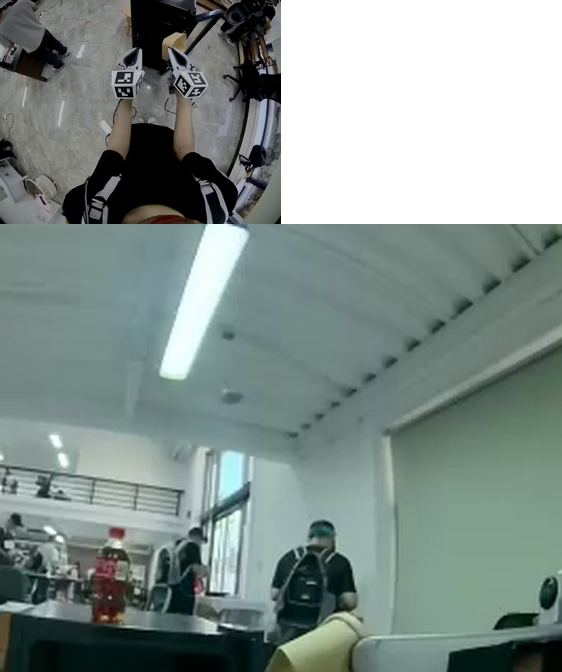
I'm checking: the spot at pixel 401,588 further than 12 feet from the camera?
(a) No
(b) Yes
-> a
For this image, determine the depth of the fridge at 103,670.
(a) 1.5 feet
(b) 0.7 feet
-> a
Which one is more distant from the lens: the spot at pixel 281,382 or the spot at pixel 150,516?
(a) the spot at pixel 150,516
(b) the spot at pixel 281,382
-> a
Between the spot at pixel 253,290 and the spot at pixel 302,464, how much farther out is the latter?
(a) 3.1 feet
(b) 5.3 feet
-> b
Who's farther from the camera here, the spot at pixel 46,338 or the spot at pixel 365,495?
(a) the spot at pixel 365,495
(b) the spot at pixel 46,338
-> a
